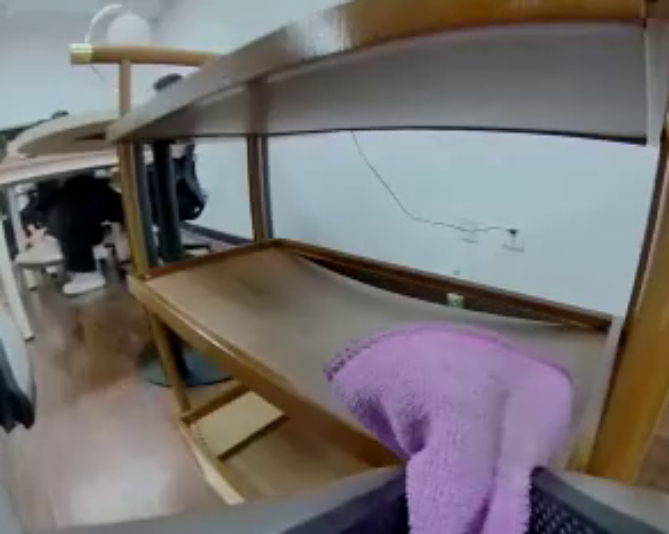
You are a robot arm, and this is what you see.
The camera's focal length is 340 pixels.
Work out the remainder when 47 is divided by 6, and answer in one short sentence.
The remainder is 5.

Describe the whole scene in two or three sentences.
A wooden-framed shelving unit stands in front of a pale wall in a room with a wood-look floor, and a fuzzy purple cloth hangs in the foreground. On the left, in the background, there are tables and someone or something dark near them. A thin black cord runs down the wall to an outlet.

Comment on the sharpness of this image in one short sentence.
The image is rather soft and blurry, with little fine detail.

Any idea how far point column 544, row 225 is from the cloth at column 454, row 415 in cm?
112

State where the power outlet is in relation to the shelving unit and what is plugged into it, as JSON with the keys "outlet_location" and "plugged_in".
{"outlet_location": "on the wall behind the shelving unit", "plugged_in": "a thin black cord"}

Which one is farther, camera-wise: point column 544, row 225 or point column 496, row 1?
point column 544, row 225

